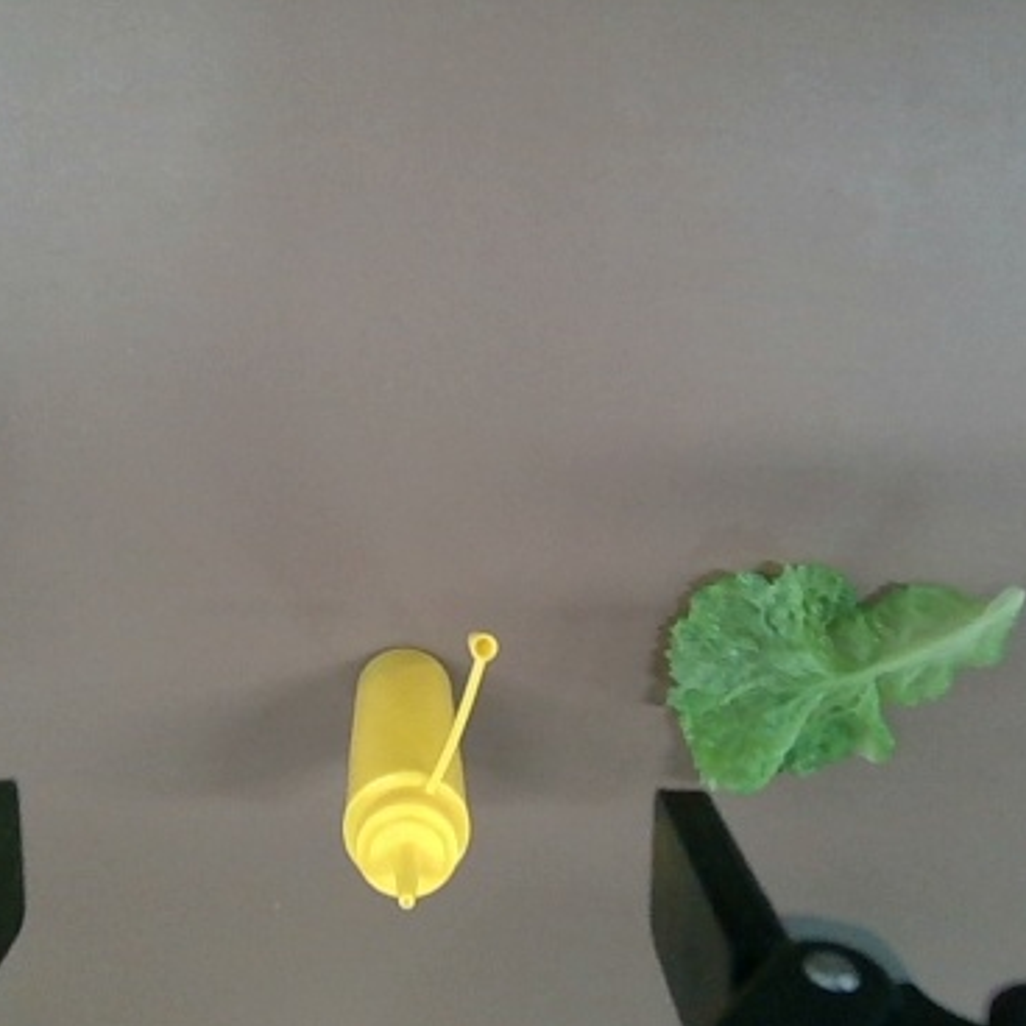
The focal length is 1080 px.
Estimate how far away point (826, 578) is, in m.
0.537
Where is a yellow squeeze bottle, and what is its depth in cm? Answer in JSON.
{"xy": [405, 821], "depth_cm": 39.5}
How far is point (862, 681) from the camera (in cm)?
52.6
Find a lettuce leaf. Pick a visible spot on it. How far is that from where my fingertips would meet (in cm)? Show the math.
Where the fingertips would meet: at (346, 813), depth ≈ 16.4 cm
Lettuce leaf: at (784, 664), depth ≈ 52.7 cm
Ahead = object depth - fingertip depth = 52.7 - 16.4 = 36.3 cm
Right of the fingertips ≈ 19.1 cm
Down from the fingertips ≈ 6.0 cm
Straight-line distance = √(ahead² + right² + down²) = √(36.3² + 19.1² + 6.0²) = 41.5 cm
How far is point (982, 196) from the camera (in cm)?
51.8
